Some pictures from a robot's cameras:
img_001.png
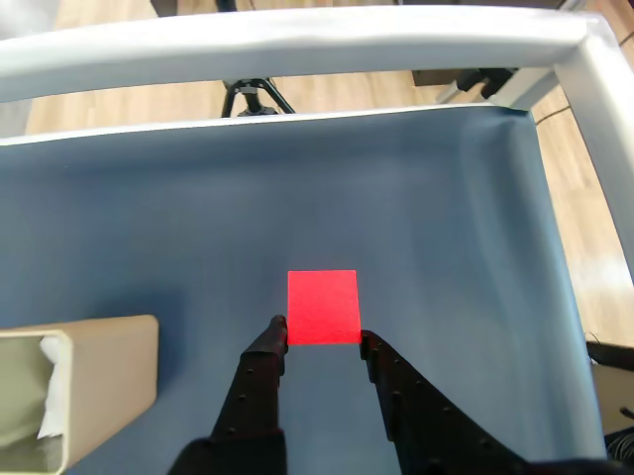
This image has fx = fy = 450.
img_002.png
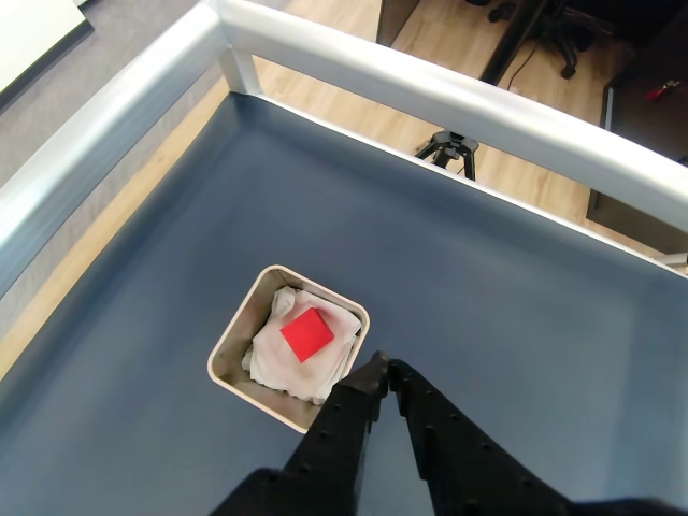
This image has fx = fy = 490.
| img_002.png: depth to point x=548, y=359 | 30.1 cm |
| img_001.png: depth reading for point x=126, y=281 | 24.6 cm |
